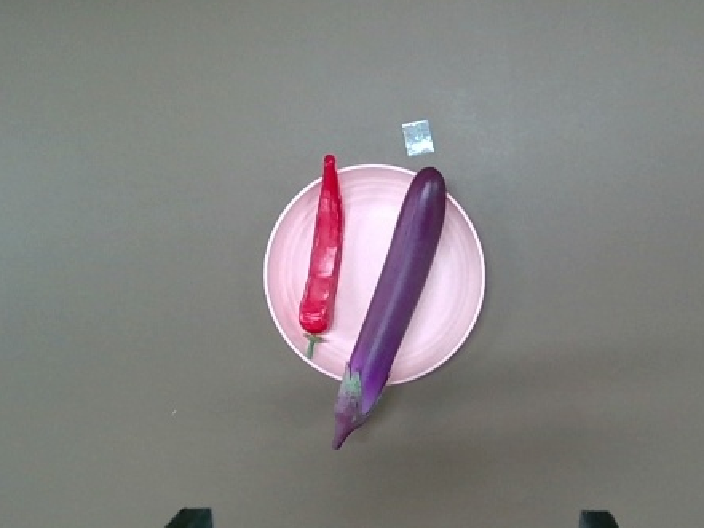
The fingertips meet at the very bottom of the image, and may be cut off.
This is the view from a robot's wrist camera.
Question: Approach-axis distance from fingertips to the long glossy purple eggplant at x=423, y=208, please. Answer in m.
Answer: About 0.372 m.

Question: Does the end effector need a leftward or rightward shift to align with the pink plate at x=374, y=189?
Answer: Left for the pink plate at x=374, y=189.

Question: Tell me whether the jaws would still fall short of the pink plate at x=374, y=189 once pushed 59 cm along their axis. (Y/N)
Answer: N

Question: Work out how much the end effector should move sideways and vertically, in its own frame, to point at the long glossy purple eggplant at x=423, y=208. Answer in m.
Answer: It's 0.002 m to the left and 0.100 m up.

